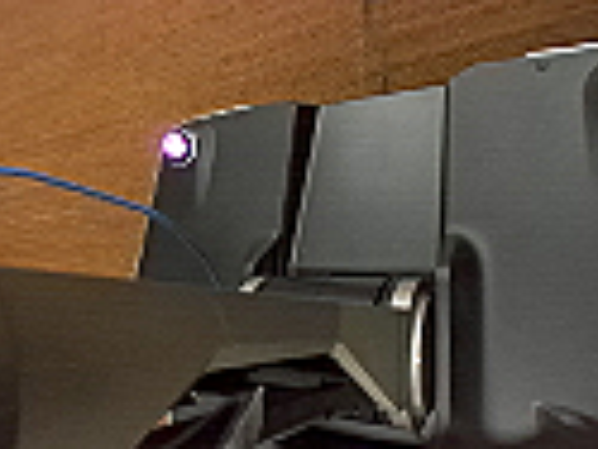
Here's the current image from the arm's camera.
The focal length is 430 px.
Measured from the camera, the closer of the spot at pixel (499, 97) and the small purple light at (179, 145) is the spot at pixel (499, 97).
In this image, the depth of the spot at pixel (2, 389) is roughly 11.3 centimetres.
The spot at pixel (466, 269) lies at roughly 39.2 centimetres from the camera.
Along the camera's viewing axis, the spot at pixel (303, 236) is 51.6 centimetres out.
Between the spot at pixel (246, 303) and the spot at pixel (423, 336), the greater distance from the camera belongs to the spot at pixel (423, 336).
Relative to the camera, the spot at pixel (485, 207) sits at a depth of 40.0 centimetres.
The spot at pixel (246, 303) and the small purple light at (179, 145) sit about 43.3 centimetres from each other.
A straight line from the spot at pixel (303, 236) to the spot at pixel (466, 269) would be 19.6 centimetres long.
